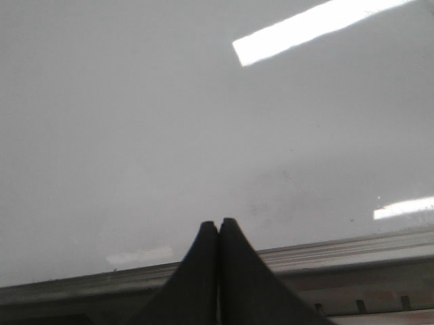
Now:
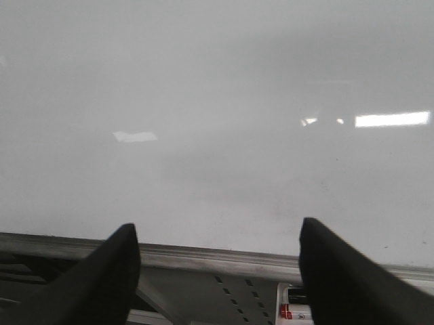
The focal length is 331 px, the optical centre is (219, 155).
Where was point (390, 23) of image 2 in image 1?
[308, 43]
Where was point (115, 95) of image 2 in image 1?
[114, 138]
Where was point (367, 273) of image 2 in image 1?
on the gripper
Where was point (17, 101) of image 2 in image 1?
[36, 161]
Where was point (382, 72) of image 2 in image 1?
[310, 77]
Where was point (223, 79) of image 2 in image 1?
[196, 108]
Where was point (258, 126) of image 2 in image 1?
[226, 137]
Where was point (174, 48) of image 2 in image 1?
[158, 93]
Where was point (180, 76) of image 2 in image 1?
[164, 112]
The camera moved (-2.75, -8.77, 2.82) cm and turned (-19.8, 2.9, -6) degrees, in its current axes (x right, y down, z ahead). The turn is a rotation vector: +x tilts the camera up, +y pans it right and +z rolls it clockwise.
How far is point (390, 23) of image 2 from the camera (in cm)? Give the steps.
Same point in image 1: (308, 43)
Lens distortion: small
With the camera's turn undone = (308, 43) rotated by (19.8, -2.9, 6) degrees = (326, -93)
Shift in y = -93 − 23 = -116 px
Pixels from centre = -93 − 155 = -248 px
Depth = (focal length × move down − pixels from centre × move ahead) ÷ shift = (331 × (-8.77) − (-248) × 2.82) ÷ (-116) = (-2902.87 − (-699.36)) ÷ (-116) = -2203.51 ÷ (-116) = 19.0 cm
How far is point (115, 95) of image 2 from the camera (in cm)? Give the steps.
Same point in image 1: (114, 138)
Lens distortion: small
With the camera's turn undone = (114, 138) rotated by (19.8, -2.9, 6) degrees = (94, 1)
Shift in y = 1 − 95 = -94 px
Pixels from centre = 1 − 155 = -154 px
Depth = (focal length × move down − pixels from centre × move ahead) ÷ shift = (331 × (-8.77) − (-154) × 2.82) ÷ (-94) = (-2902.87 − (-434.28)) ÷ (-94) = -2468.59 ÷ (-94) = 26.3 cm
